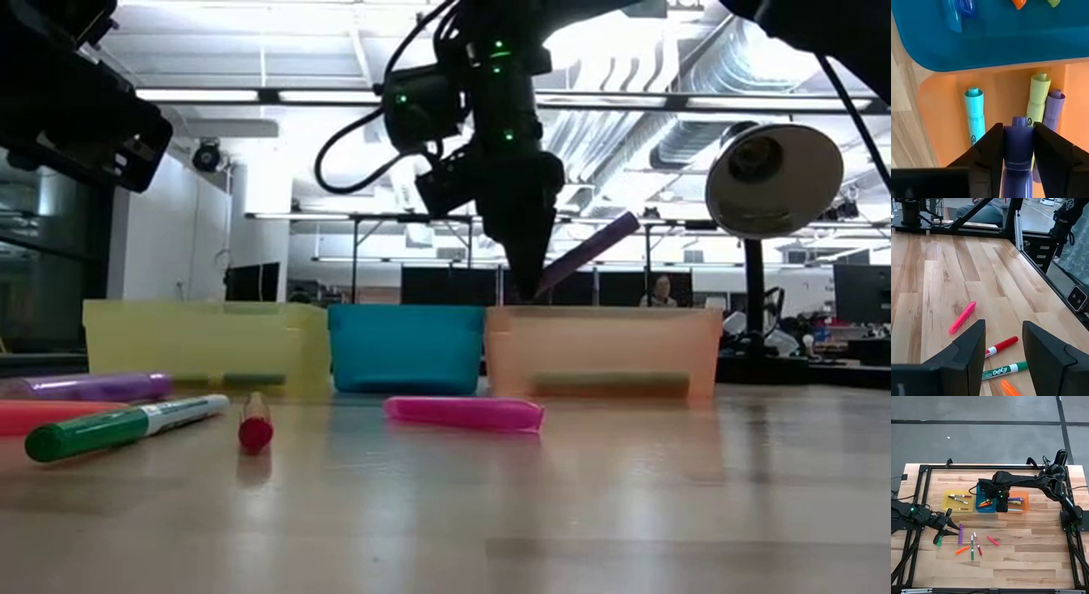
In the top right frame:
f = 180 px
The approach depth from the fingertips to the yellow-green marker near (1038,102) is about 6.4cm.
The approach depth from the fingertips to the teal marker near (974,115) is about 6.6cm.
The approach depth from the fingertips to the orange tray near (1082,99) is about 8.3cm.
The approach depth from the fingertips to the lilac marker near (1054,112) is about 6.4cm.
